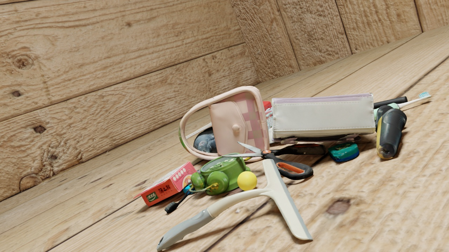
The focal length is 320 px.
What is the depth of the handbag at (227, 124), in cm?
85.1
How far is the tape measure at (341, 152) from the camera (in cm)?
63.4
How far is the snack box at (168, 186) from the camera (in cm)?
81.0
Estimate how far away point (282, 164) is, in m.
0.678
